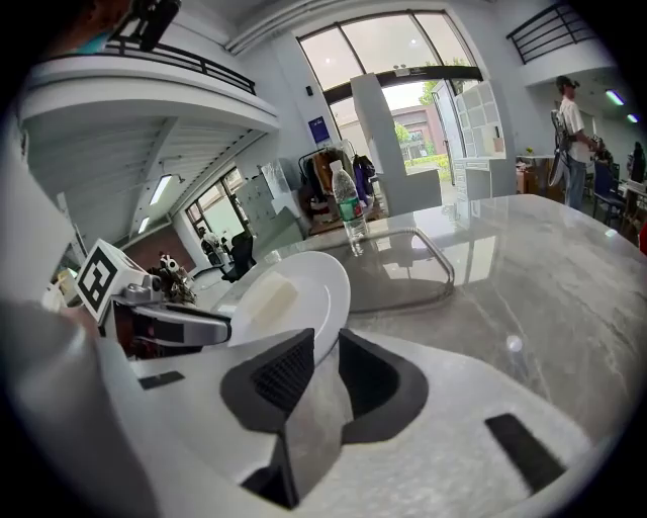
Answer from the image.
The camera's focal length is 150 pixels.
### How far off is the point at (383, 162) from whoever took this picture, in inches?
~54.4 inches

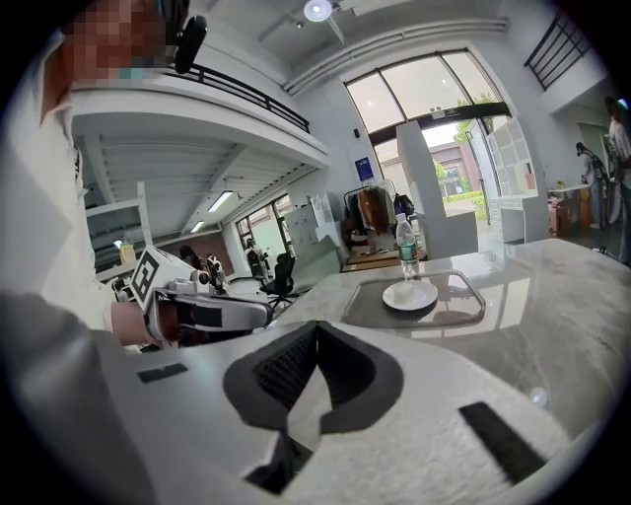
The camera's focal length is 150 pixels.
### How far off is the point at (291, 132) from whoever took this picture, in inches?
~84.5 inches

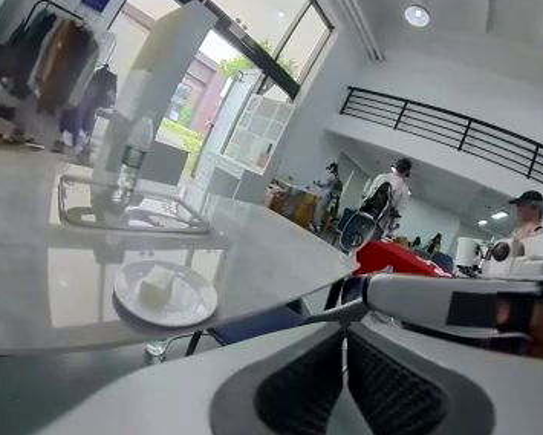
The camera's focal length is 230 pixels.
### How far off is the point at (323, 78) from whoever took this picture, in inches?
~178.7 inches

